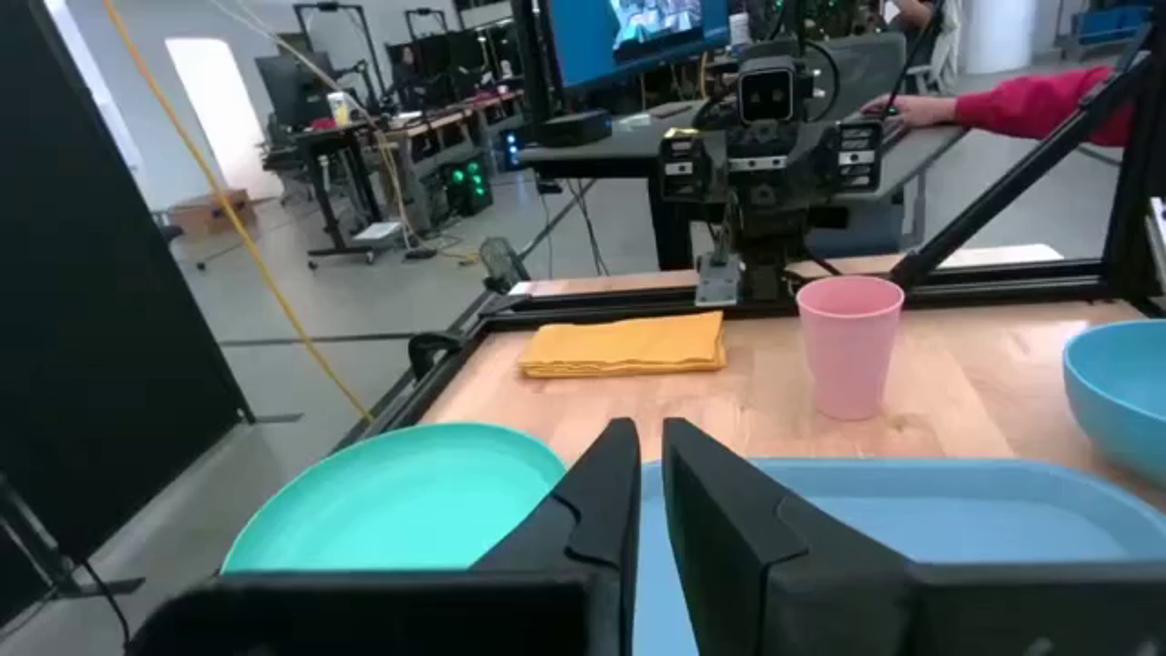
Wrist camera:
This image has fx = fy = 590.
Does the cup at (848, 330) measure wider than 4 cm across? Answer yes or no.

Yes.

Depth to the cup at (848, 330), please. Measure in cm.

46.1

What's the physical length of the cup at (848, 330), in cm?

12.3

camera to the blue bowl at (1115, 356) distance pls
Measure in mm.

437

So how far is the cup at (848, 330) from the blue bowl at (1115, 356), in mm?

194

